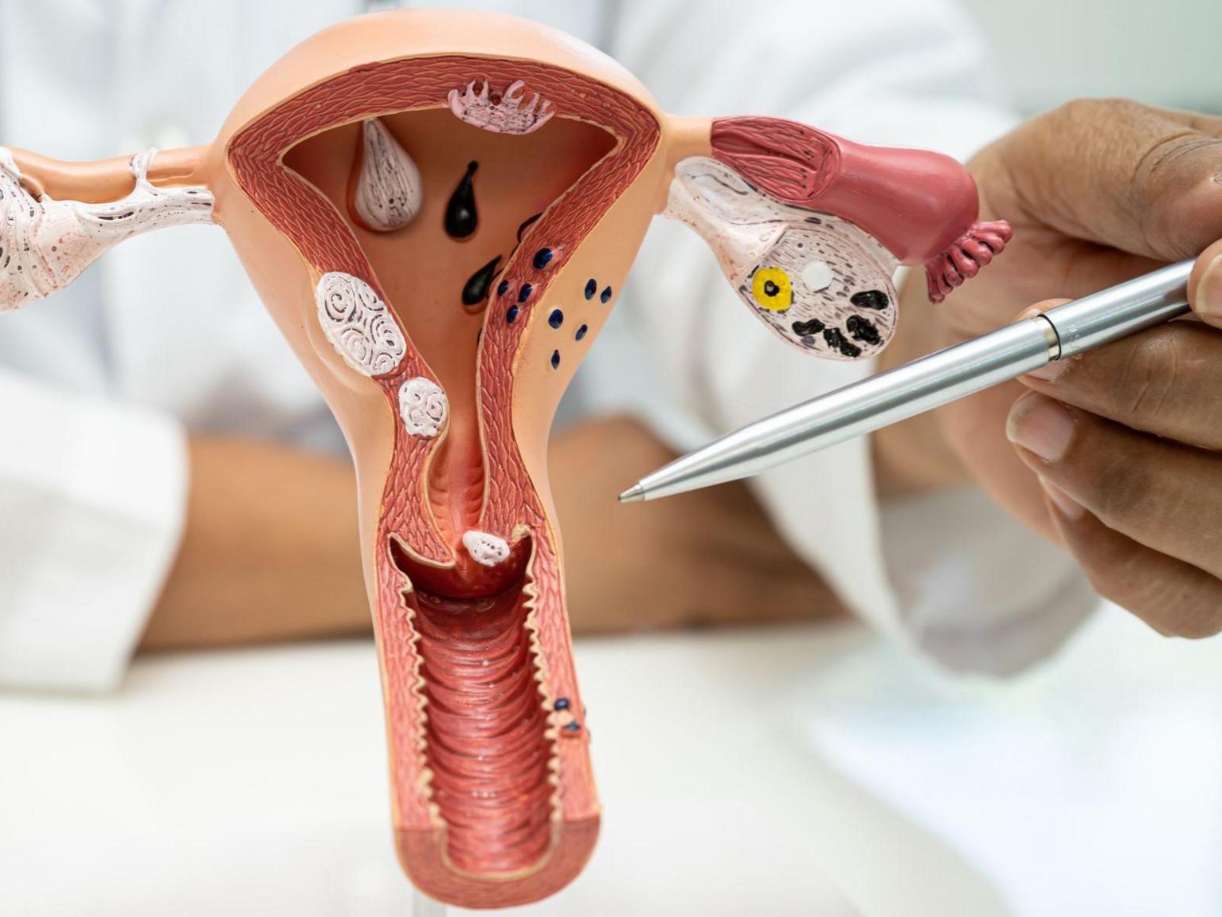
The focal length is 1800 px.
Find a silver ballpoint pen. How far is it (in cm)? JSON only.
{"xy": [924, 382], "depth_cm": 28.4}
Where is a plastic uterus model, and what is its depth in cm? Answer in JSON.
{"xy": [431, 335], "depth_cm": 30.6}
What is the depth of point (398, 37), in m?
0.27
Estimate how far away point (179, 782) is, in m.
0.42
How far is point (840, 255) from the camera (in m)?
0.29
